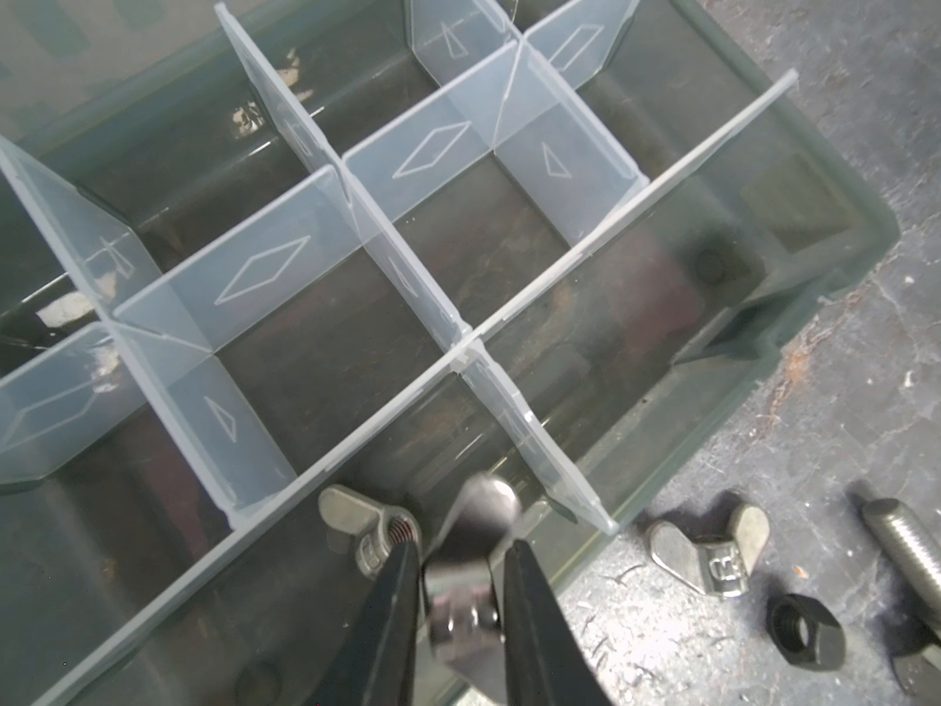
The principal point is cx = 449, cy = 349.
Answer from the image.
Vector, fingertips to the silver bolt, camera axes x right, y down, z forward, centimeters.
(18.3, 3.2, 5.9)
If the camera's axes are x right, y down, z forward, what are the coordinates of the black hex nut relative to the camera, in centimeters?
(12.7, 9.9, 14.4)
